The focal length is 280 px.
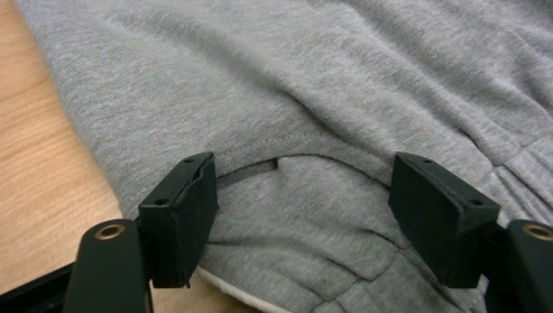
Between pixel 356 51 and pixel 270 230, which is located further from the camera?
pixel 356 51

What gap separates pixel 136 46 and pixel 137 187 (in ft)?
0.221

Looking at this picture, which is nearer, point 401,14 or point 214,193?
point 214,193

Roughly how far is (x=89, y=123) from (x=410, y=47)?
0.136 metres

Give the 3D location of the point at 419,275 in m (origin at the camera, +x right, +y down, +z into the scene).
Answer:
(0.043, 0.035, 0.084)

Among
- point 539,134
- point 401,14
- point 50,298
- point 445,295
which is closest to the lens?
point 50,298

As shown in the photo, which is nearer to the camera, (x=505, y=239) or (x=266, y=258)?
(x=505, y=239)

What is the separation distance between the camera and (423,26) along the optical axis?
13.1 cm

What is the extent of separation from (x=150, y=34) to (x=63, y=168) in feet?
0.224

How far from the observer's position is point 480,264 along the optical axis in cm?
6.6

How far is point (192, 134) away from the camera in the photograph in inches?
3.97

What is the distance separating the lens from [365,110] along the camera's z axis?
0.106 metres

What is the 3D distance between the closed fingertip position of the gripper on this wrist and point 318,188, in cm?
2.2

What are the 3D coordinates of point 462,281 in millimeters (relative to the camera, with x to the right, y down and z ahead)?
(45, 30, 68)

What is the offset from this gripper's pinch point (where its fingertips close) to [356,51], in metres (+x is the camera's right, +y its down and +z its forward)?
(0.026, -0.054, 0.011)

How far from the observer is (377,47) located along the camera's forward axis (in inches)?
4.93

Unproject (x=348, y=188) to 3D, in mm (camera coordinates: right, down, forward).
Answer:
(24, 11, 95)

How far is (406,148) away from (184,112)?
0.268 feet

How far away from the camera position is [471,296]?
81 mm

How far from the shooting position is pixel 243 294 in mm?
80

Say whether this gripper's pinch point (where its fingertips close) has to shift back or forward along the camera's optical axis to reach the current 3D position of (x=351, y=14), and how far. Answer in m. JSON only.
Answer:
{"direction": "forward", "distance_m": 0.027}

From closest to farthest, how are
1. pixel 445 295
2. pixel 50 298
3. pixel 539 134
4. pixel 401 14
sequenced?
1. pixel 50 298
2. pixel 445 295
3. pixel 539 134
4. pixel 401 14

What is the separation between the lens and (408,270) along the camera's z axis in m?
0.084

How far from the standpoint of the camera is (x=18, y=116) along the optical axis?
0.121m

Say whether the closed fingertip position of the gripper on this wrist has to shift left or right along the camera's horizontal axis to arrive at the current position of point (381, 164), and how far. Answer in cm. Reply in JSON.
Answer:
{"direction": "right", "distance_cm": 2.7}

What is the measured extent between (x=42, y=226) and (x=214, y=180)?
6.9cm
